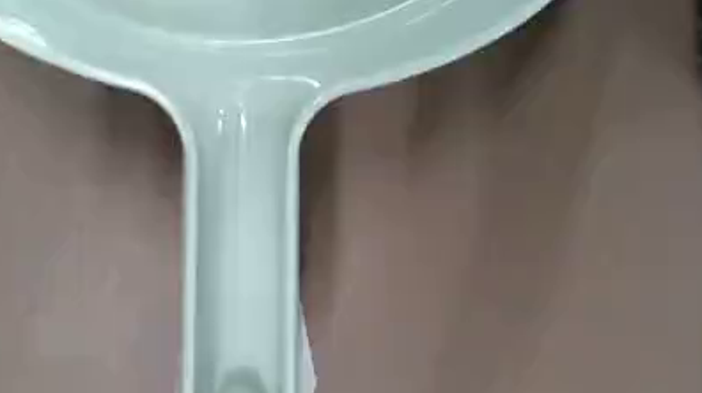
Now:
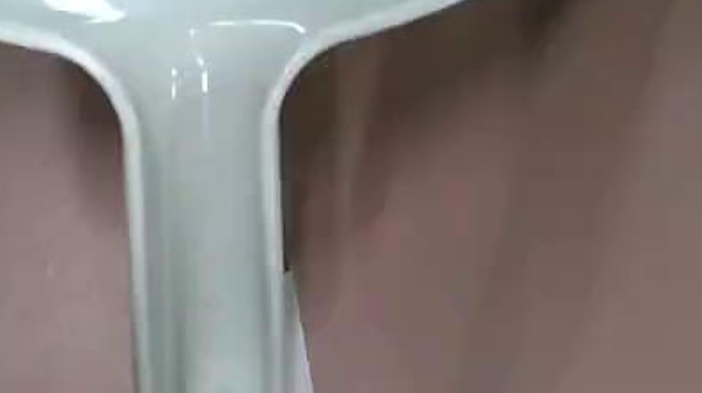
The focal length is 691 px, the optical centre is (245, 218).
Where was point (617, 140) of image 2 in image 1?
[569, 181]
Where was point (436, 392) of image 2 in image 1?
[421, 384]
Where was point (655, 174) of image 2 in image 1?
[599, 209]
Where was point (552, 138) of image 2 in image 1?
[517, 177]
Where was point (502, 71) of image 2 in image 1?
[479, 122]
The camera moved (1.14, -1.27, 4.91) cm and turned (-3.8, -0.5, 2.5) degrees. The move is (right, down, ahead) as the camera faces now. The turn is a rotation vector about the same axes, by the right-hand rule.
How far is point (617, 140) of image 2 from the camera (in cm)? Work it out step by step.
Match in image 1: (569, 181)
Lens distortion: small
Without the rotation = (569, 181) rotated by (3.8, 0.5, -2.5) degrees = (576, 120)
Parallax in x = 576 - 617 = -41 px
Pixels from centre = 576 - 245 = 331 px
Depth = (focal length * move right - pixels from centre * move ahead) / parallax = (691 * 1.14 - 331 * 4.91) / (-41) = (787.74 - 1625.21) / (-41) = -837.47 / (-41) = 20.4 cm
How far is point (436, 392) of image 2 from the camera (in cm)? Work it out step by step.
Match in image 1: (421, 384)
Lens distortion: small
Without the rotation = (421, 384) rotated by (3.8, 0.5, -2.5) degrees = (431, 329)
Parallax in y = 329 - 392 = -63 px
Pixels from centre = 329 - 218 = 111 px
Depth = (focal length * move down - pixels from centre * move ahead) / parallax = (691 * (-1.27) - 111 * 4.91) / (-63) = (-877.57 - 545.01) / (-63) = -1422.58 / (-63) = 22.6 cm
